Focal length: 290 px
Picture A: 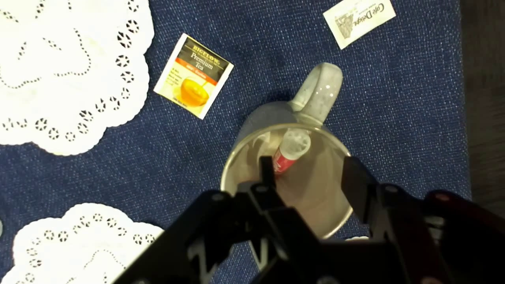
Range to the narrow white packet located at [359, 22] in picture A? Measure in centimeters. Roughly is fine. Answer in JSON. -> {"value_cm": 27}
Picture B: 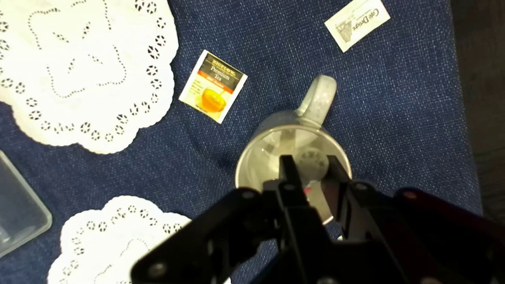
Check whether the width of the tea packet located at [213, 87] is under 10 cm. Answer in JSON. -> {"value": true}
